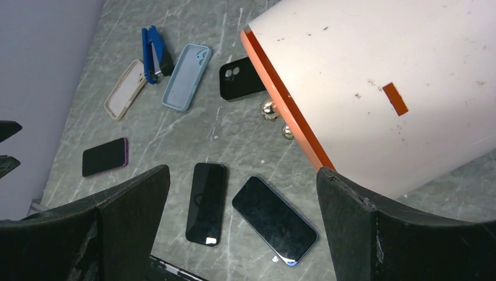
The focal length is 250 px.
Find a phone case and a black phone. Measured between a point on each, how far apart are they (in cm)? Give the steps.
Phone case: at (197, 52), depth ≈ 56.7 cm
Black phone: at (106, 157), depth ≈ 61.1 cm
Gap in the image plane ≈ 33.2 cm
Depth gap = 61.1 - 56.7 = 4.4 cm
Straight-line distance = √(gap in the image plane² + depth gap²) = √(33.2² + 4.4²) = 33.5 cm
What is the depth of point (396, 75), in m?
0.162
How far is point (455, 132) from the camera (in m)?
0.174
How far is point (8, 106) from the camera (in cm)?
62.4
